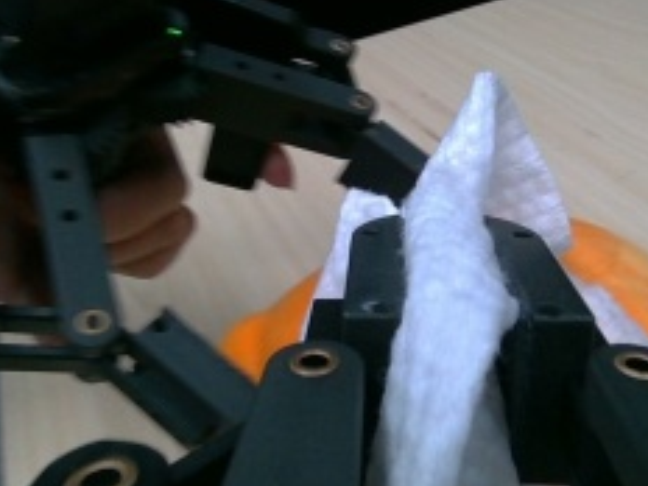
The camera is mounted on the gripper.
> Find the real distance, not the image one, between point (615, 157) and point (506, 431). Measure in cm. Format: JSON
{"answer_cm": 31.3}
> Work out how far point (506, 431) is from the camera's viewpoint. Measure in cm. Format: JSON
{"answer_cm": 7.3}
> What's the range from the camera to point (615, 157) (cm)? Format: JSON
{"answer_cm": 33.9}
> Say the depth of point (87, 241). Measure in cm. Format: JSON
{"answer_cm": 12.8}
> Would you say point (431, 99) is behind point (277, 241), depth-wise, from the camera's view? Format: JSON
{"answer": true}
